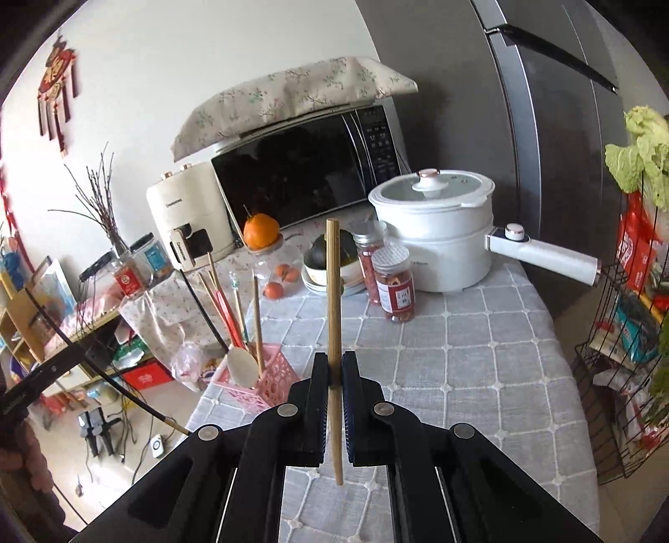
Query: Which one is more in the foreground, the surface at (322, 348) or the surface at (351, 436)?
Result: The surface at (351, 436)
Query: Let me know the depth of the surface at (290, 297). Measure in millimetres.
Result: 577 millimeters
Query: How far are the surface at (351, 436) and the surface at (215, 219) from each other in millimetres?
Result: 721 millimeters
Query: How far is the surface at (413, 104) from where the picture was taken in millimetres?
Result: 637 millimeters
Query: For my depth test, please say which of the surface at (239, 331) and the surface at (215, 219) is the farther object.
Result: The surface at (215, 219)
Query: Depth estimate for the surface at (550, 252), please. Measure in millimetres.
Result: 285 millimeters
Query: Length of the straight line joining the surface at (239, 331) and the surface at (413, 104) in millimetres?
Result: 824 millimeters
